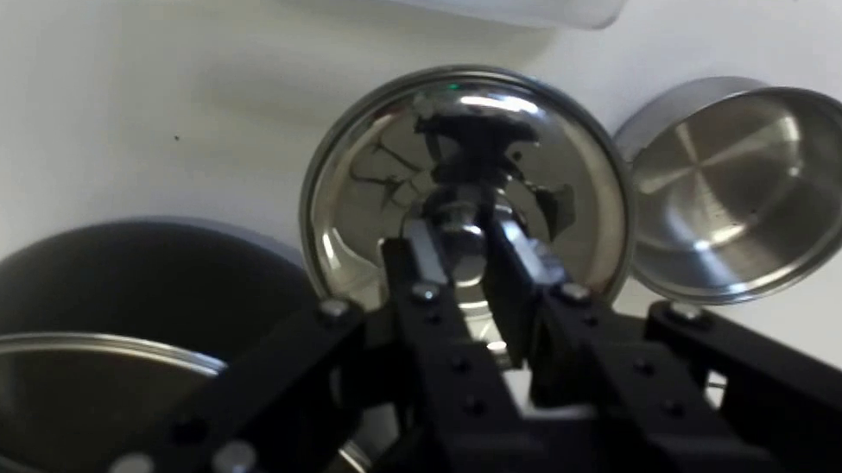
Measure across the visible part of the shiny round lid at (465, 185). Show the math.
Real size ≈ 9.4 cm
Endpoints: (302, 192), (626, 179)
Size in the image = √((626 - 302)² + (192 - 179)²) = 324 px
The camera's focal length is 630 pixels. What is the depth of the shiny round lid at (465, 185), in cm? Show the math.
Depth = focal length × real size / size in the image = 630 × 9.4 / 324 = 18.3 cm
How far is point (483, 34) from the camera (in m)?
0.270
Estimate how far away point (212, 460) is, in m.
0.085
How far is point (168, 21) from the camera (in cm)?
27.2
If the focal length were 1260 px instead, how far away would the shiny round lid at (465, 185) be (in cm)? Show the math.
Depth = focal length × real size / size in the image = 1260 × 9.4 / 324 = 36.6 cm
